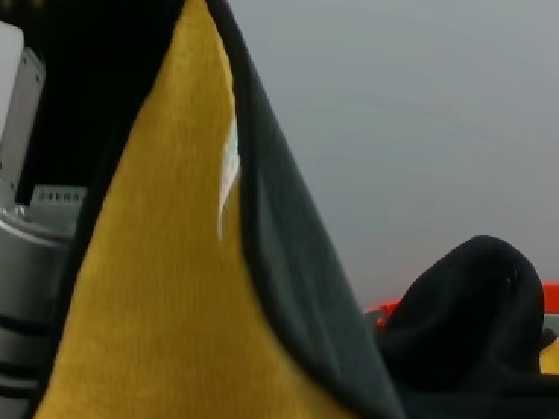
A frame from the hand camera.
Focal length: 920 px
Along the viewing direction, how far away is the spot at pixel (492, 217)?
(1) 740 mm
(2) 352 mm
(1)
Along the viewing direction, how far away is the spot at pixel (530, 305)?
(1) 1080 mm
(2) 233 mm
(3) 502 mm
(3)
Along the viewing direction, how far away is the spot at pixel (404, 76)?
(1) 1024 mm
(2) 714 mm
(2)
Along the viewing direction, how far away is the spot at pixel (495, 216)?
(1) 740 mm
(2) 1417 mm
(1)
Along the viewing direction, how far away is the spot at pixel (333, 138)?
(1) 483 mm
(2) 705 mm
(2)
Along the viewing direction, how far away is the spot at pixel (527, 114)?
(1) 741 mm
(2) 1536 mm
(1)
